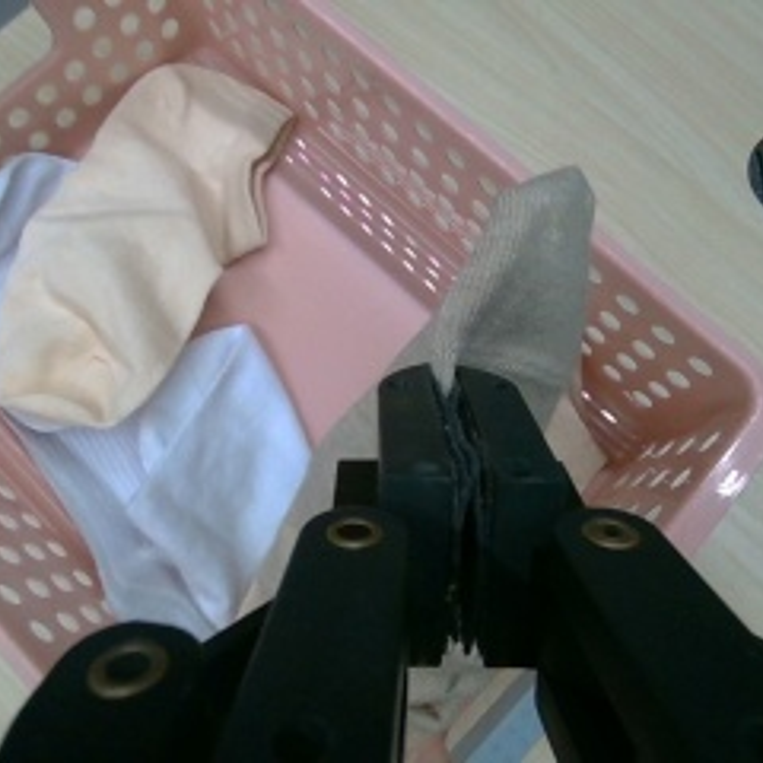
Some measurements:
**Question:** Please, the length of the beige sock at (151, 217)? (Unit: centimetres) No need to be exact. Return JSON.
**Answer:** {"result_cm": 17}

